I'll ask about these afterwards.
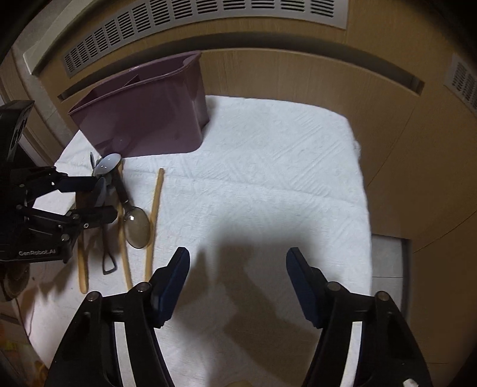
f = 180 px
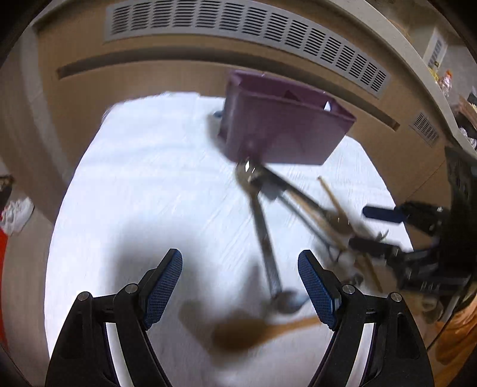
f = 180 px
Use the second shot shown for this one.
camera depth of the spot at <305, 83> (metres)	0.297
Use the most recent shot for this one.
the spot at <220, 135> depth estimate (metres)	0.271
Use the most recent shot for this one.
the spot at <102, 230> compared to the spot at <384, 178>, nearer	spot at <102, 230>
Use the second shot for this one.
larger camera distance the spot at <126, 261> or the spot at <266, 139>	spot at <266, 139>
